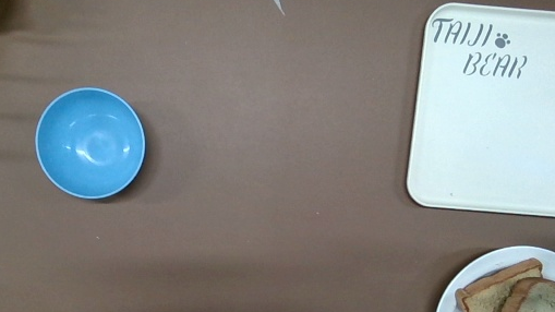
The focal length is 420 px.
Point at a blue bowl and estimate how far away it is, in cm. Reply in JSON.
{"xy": [89, 134], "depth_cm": 56.1}
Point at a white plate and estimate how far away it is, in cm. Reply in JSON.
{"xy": [492, 142], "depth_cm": 56.6}
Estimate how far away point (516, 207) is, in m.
0.573
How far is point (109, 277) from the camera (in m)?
0.590
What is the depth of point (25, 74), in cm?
56.5
